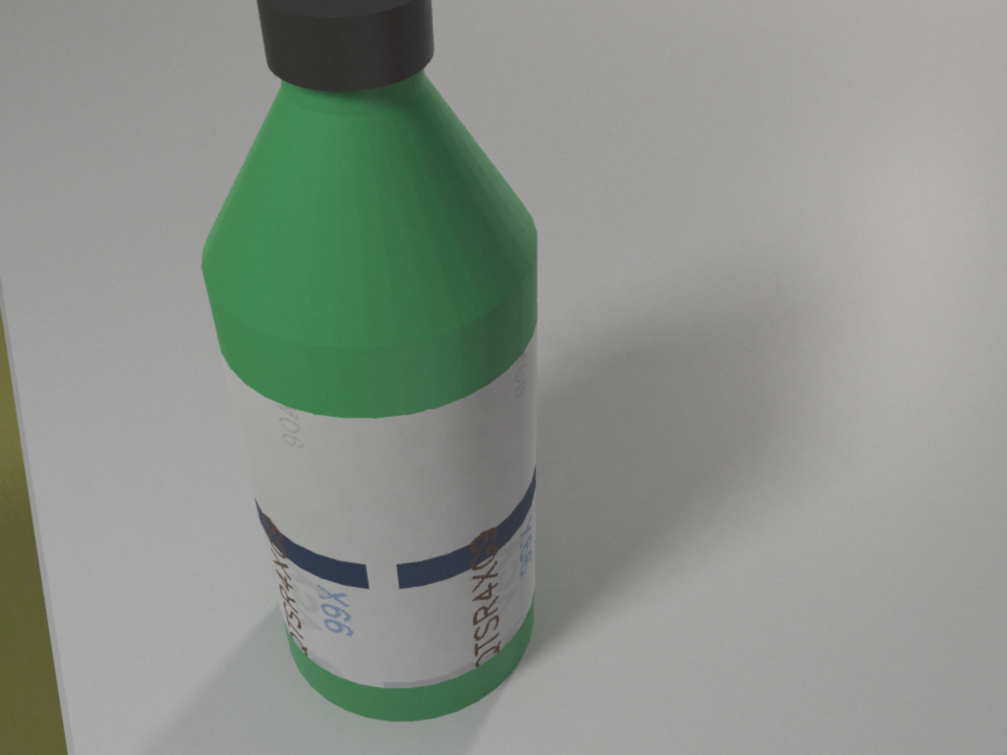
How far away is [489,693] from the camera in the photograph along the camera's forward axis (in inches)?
11.39

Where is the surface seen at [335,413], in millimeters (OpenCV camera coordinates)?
(-32, 7, 214)

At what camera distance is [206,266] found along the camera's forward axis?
22.0 cm

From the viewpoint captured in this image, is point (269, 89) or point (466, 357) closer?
point (466, 357)

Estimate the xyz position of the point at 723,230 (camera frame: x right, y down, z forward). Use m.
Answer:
(0.088, -0.059, 0.448)

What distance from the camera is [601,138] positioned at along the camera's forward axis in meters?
0.505

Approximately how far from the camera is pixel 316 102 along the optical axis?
7.66 inches

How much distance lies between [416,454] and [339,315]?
0.036 meters

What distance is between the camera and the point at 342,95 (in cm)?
19.3

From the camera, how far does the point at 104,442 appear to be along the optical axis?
14.21 inches

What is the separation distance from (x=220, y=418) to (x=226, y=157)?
0.560ft

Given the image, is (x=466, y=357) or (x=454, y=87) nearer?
(x=466, y=357)

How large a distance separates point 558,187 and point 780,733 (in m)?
0.262

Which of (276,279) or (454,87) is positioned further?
(454,87)

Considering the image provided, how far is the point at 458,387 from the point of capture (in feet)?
0.709

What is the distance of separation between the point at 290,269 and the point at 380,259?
1.7 cm

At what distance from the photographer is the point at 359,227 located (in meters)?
0.199
